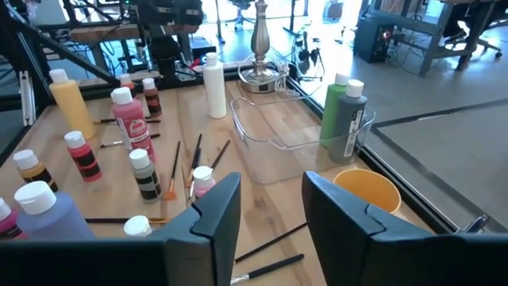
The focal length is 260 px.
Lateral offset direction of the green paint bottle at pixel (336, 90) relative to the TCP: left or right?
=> Looks like right.
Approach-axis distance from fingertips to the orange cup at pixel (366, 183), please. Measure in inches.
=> Around 8.5 inches to go.
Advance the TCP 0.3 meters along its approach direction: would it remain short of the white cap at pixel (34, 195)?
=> no
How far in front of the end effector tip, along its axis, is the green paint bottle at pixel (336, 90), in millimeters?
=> About 397 millimeters along the axis.
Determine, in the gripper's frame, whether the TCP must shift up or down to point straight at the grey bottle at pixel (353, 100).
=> It's down in the gripper's frame.
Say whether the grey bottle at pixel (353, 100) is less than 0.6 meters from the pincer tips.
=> yes
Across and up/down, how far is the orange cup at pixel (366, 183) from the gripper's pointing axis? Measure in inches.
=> It's 5.7 inches to the right and 4.9 inches down.
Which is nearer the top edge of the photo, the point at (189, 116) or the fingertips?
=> The point at (189, 116) is nearer the top of the photo than the fingertips.
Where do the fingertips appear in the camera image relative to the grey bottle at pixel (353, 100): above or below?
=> In the camera image, the fingertips are below the grey bottle at pixel (353, 100).
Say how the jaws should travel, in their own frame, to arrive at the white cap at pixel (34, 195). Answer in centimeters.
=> Measured from the fingertips in the gripper's frame, the white cap at pixel (34, 195) lies 22.2 centimeters to the left, 8.0 centimeters down and 11.7 centimeters forward.
